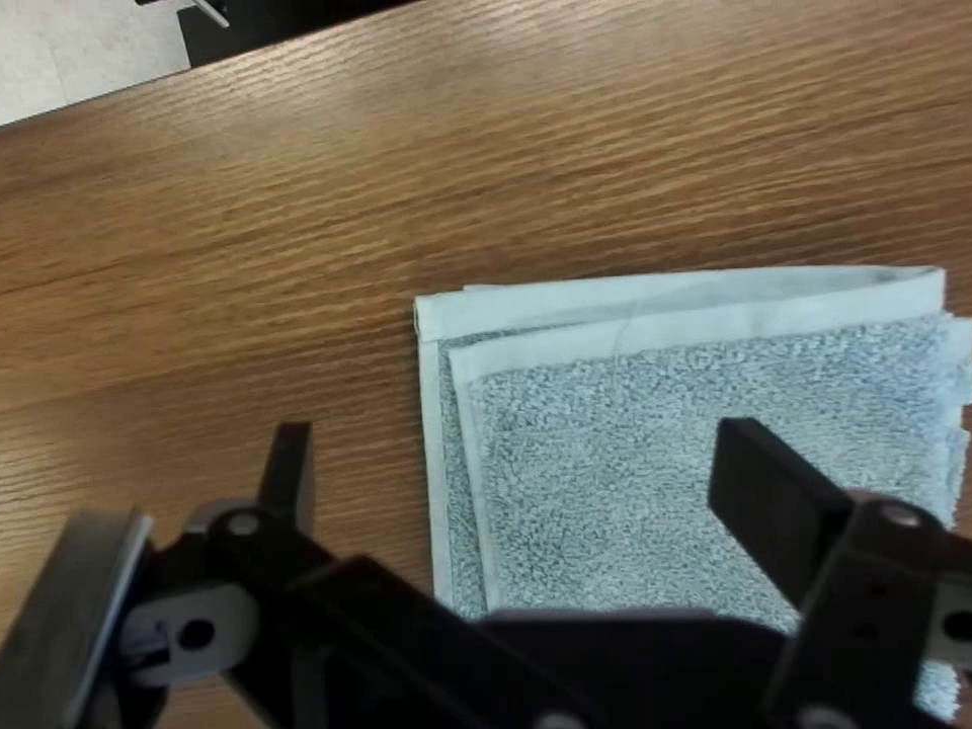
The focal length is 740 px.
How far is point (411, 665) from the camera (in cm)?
7.9
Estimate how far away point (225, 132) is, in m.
0.278
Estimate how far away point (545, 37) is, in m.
0.262
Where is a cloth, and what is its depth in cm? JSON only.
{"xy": [606, 455], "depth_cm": 27.6}
